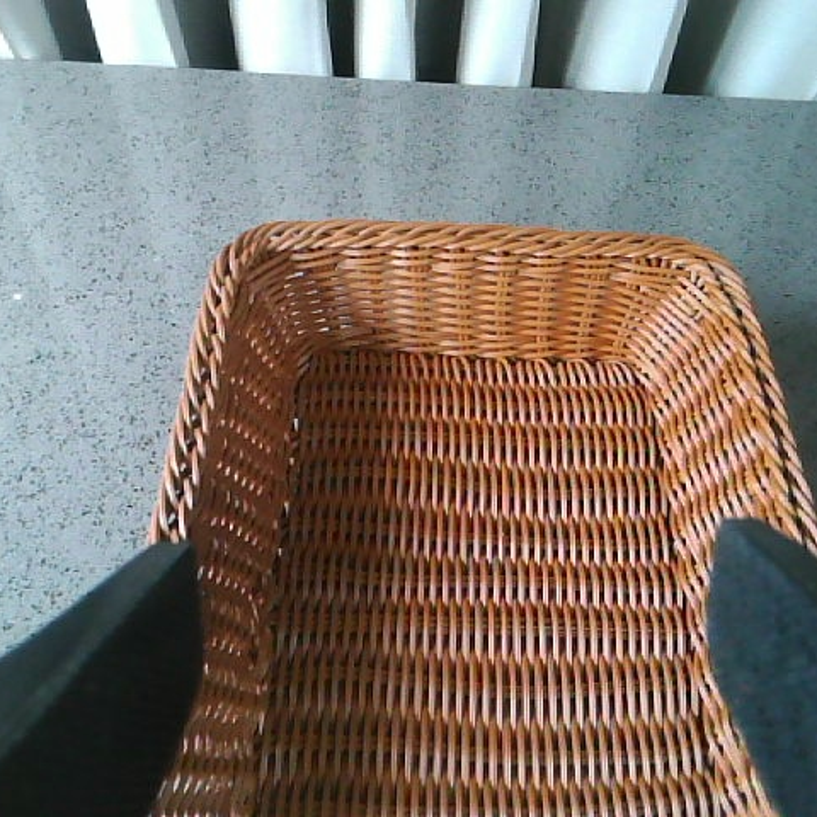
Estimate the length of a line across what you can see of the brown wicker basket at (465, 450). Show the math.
Physical size ≈ 24.1 cm
Edge pixels: (154, 518), (812, 518)
Apparent size = 812 - 154 = 658 px
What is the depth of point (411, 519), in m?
0.36
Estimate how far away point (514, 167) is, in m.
0.53
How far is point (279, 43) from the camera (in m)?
0.55
